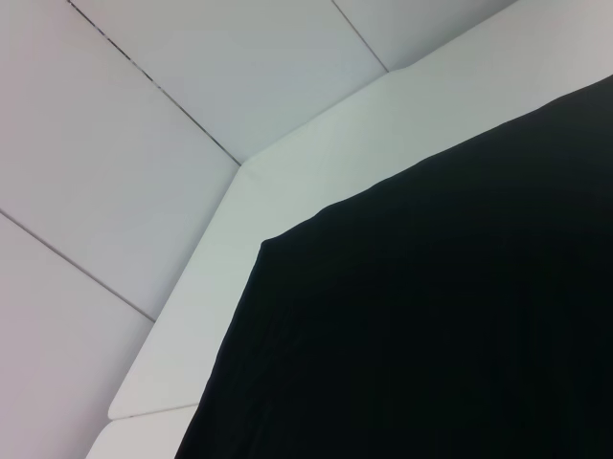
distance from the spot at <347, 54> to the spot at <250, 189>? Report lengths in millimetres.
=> 306 millimetres
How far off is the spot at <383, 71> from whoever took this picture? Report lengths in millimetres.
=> 972 millimetres
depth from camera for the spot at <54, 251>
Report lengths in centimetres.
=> 91.4 centimetres
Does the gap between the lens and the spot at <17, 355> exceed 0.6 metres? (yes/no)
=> Yes
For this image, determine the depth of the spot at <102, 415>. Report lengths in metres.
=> 0.891 metres
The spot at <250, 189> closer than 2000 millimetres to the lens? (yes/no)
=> Yes
